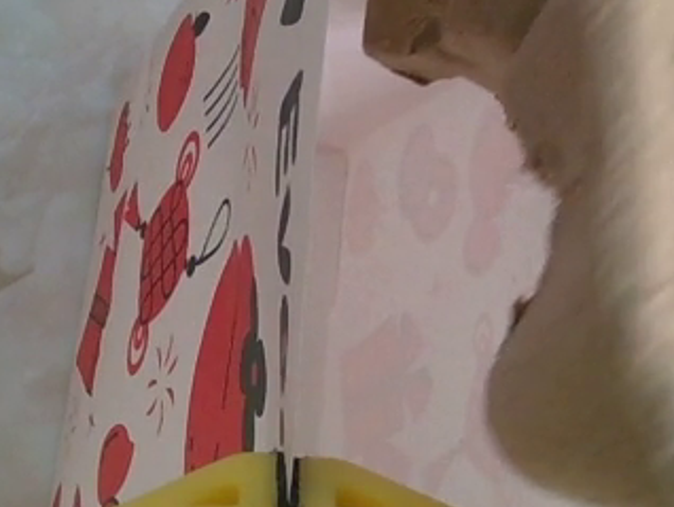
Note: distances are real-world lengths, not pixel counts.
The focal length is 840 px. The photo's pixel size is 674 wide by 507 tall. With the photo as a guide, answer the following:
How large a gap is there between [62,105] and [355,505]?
0.29 meters

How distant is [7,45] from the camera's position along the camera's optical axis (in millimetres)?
334

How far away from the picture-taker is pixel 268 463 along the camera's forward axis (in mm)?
89

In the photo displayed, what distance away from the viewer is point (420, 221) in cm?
35.0

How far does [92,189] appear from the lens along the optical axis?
1.112 feet

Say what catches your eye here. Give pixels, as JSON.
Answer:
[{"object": "carrier", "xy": [636, 105]}]

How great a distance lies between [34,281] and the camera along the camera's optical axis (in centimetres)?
32.3

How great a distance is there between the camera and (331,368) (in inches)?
13.81

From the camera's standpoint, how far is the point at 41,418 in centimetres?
31.5

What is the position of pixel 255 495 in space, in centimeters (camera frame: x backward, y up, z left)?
(-8.3, -2.3, 0.8)

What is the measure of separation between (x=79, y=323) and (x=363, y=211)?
126 mm

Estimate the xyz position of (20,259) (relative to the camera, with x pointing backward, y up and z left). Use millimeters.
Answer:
(-322, -3, 125)

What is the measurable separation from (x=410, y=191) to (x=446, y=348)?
66mm

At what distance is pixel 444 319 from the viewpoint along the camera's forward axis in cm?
34.6
